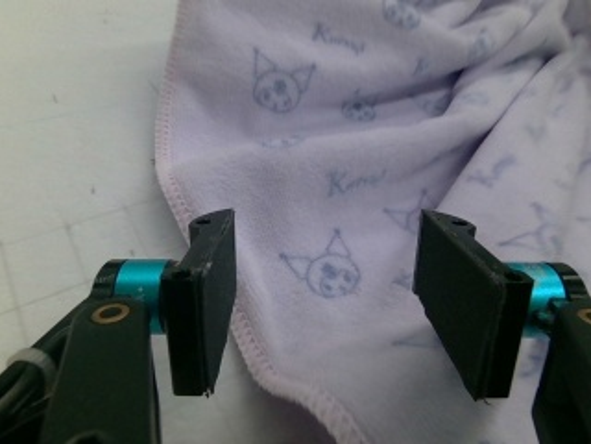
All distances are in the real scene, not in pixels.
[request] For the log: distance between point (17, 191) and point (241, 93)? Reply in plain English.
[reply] Close to 9 cm.
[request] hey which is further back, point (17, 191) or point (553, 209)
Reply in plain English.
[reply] Point (553, 209) is further.
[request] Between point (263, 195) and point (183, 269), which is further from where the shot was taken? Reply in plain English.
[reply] Point (263, 195).
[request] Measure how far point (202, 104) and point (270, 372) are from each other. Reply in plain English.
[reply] Looks like 11 cm.
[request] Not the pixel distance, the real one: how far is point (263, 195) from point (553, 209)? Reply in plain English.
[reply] About 13 cm apart.
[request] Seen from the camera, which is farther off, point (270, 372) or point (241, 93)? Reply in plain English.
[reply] point (241, 93)
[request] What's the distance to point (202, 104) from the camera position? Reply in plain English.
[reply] 16 cm.
